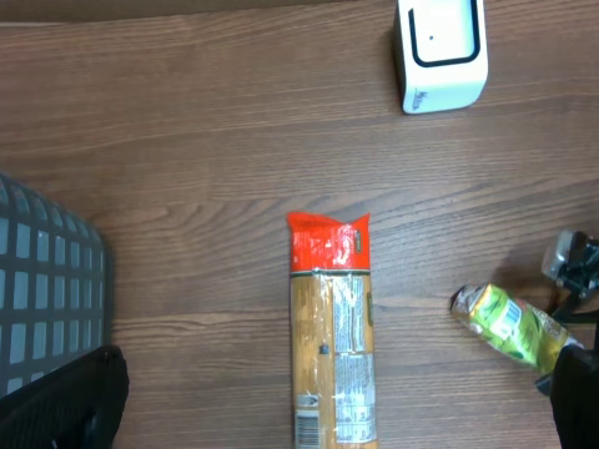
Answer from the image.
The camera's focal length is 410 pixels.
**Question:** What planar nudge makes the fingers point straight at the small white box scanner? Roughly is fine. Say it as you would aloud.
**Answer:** eleven centimetres to the right, eight centimetres up

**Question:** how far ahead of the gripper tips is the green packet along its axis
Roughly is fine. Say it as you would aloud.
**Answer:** twenty-three centimetres

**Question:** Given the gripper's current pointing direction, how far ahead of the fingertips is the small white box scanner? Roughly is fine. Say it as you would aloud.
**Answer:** forty centimetres

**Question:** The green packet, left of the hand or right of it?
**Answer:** right

